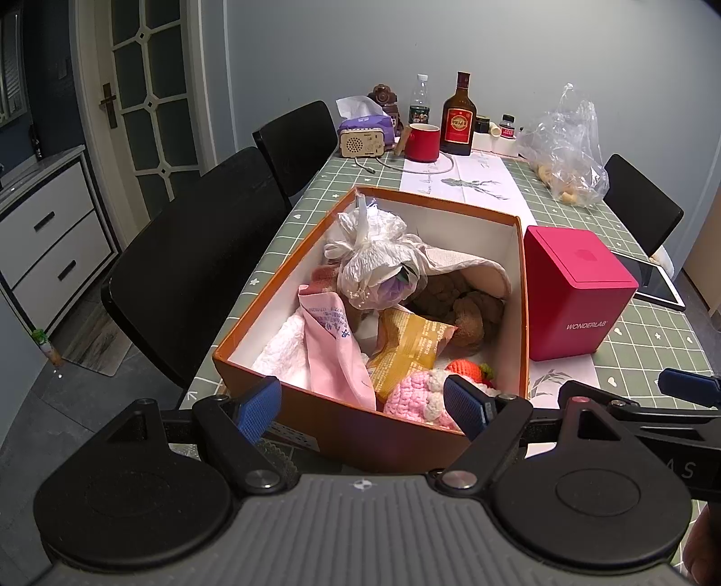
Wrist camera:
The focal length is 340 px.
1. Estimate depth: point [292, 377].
29.6 cm
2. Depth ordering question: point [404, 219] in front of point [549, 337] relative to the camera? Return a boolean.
false
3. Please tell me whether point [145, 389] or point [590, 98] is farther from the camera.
point [145, 389]
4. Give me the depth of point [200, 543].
3.9 cm
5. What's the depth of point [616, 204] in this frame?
75.1 cm
